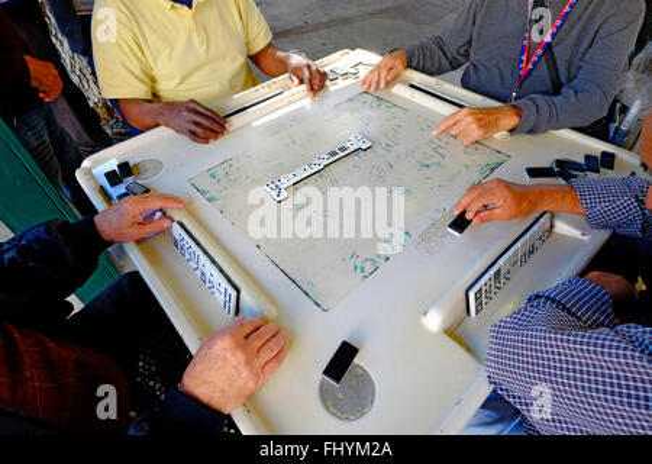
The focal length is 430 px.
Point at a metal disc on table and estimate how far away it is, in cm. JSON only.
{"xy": [349, 395], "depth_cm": 63.4}
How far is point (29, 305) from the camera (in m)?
0.763
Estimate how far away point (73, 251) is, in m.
0.832
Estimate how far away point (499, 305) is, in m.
0.738
